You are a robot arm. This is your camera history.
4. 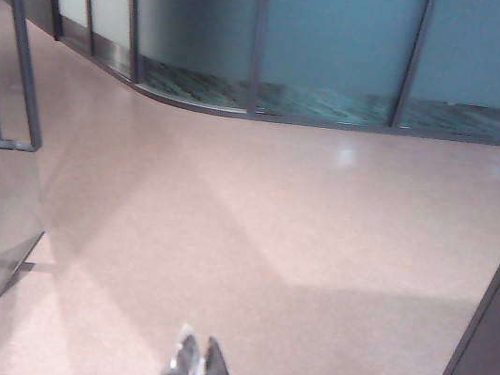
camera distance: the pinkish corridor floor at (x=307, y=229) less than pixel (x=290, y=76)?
Yes

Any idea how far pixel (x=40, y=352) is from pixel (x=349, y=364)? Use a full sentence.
Measured point to point, pixel (x=40, y=352) and pixel (x=349, y=364) are 0.79 meters apart.

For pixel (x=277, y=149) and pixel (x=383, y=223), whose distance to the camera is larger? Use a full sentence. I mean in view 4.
From the camera's viewpoint, the farther of pixel (x=277, y=149) and pixel (x=383, y=223) is pixel (x=277, y=149).

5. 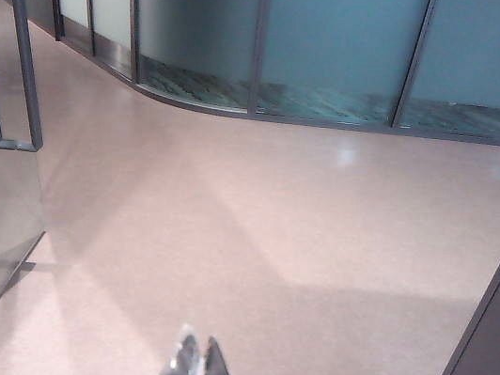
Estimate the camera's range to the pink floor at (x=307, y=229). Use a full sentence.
The pink floor at (x=307, y=229) sits 1.65 meters from the camera.

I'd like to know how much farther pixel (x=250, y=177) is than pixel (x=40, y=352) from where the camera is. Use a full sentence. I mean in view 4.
Depth-wise, pixel (x=250, y=177) exceeds pixel (x=40, y=352) by 0.90 meters.

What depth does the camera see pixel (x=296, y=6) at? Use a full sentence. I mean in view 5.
Along the camera's viewing axis, pixel (x=296, y=6) is 2.33 meters out.

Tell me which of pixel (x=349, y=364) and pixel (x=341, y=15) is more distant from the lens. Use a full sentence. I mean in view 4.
Comparing pixel (x=341, y=15) and pixel (x=349, y=364), the more distant object is pixel (x=341, y=15).

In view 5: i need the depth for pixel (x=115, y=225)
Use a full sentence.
Looking through the camera, pixel (x=115, y=225) is about 1.52 meters away.

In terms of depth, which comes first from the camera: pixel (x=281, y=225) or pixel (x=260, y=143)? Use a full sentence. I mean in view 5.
Of pixel (x=281, y=225) and pixel (x=260, y=143), the camera is closer to pixel (x=281, y=225).

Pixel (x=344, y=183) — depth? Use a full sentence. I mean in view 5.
The depth of pixel (x=344, y=183) is 2.02 meters.

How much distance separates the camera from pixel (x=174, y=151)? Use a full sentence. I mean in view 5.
The distance between the lens and pixel (x=174, y=151) is 2.08 meters.

